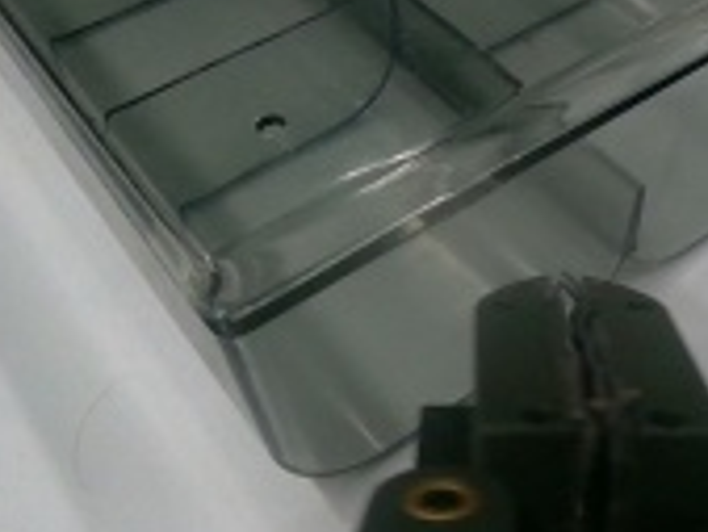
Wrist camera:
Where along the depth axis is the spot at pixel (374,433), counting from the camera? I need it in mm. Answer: 127 mm
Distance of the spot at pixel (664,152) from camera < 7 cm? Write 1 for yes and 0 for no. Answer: 0
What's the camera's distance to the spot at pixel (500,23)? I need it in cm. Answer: 18.7 cm
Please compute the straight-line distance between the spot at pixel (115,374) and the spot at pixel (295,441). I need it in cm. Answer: 4.3 cm
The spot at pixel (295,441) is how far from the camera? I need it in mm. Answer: 117 mm
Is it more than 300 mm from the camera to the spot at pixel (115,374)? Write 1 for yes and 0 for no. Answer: 0
